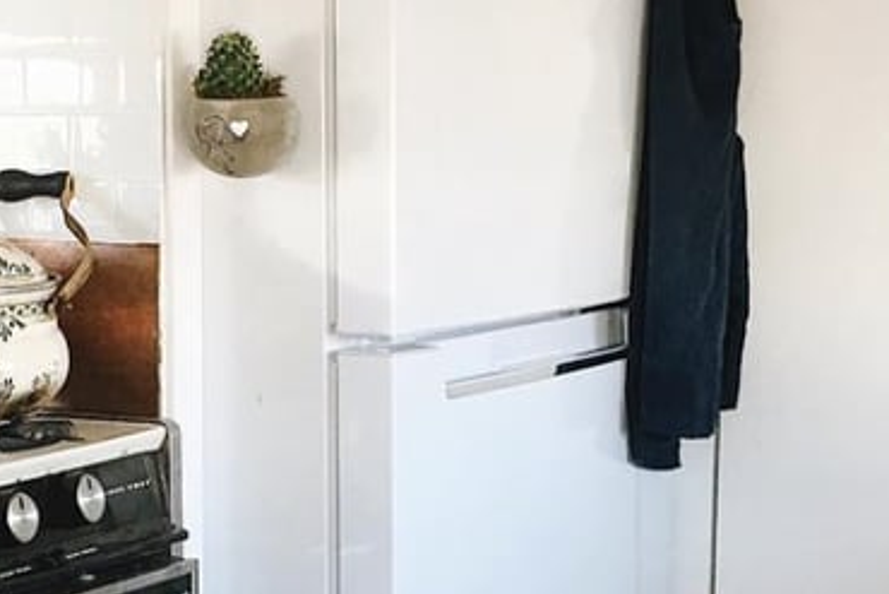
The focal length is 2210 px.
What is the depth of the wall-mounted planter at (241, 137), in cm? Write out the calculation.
Edges: (187, 135), (296, 135)
True size ≈ 10.1 cm
Apparent size = 296 - 187 = 109 px
Depth = focal length · true size / apparent size = 2210 · 10.1 / 109 = 204.8 cm
